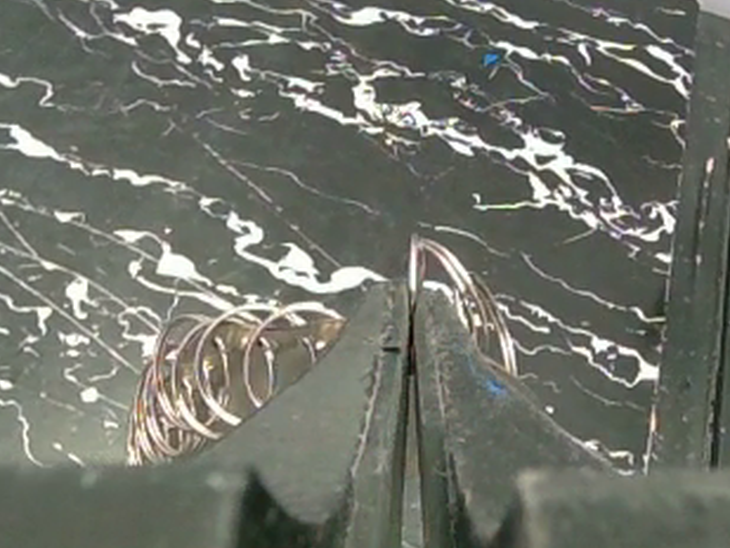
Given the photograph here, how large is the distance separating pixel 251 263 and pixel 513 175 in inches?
6.92

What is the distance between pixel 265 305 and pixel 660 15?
0.42m

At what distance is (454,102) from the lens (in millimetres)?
588

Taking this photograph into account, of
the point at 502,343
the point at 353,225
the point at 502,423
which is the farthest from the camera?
the point at 353,225

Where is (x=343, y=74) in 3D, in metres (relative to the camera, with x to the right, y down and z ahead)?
(-0.013, -0.127, 0.583)

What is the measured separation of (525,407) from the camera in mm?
95

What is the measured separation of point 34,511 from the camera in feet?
0.11

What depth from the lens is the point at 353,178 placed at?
53.2 centimetres

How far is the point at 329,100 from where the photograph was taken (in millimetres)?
567

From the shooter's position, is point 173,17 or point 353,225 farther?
point 173,17

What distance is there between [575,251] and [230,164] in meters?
0.20

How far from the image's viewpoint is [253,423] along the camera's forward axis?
0.298 feet

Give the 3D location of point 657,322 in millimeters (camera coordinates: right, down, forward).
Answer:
(165, 27, 515)

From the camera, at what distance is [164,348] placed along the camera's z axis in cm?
44.2

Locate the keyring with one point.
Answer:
(237, 364)

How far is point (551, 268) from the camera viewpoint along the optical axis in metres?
0.52

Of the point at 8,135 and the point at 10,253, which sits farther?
the point at 8,135

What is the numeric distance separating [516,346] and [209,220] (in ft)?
0.57
